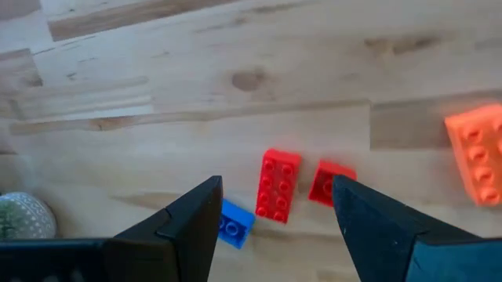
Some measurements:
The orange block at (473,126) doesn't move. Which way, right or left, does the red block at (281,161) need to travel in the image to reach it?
right
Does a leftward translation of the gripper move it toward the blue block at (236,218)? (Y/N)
Y.
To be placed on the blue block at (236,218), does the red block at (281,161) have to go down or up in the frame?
down
